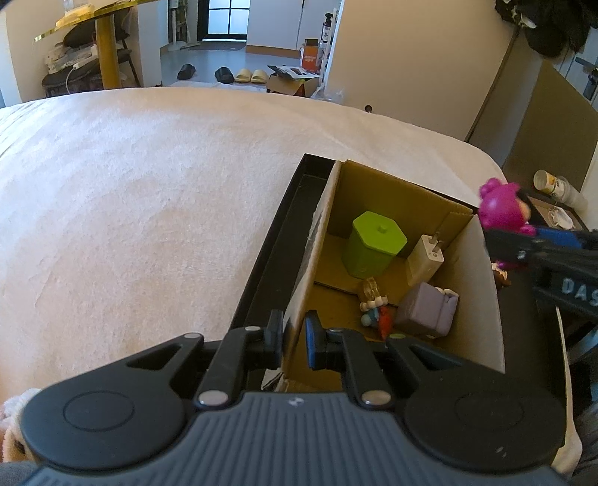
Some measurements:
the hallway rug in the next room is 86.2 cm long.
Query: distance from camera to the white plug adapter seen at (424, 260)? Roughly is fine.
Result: 228 mm.
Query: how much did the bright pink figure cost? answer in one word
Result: unknown
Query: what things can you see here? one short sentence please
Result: there's a cardboard box with small objects in it, a black tray, a bright pink figure, a cream cloth surface, a gripper and some shoes on the floor.
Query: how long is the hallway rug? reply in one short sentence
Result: the hallway rug is 86.2 cm long.
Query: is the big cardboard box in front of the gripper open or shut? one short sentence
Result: it's open at the top.
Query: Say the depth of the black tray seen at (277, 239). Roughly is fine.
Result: 269 mm.
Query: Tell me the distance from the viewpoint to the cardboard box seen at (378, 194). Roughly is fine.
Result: 232 mm.
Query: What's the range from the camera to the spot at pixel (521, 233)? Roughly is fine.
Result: 114 mm.
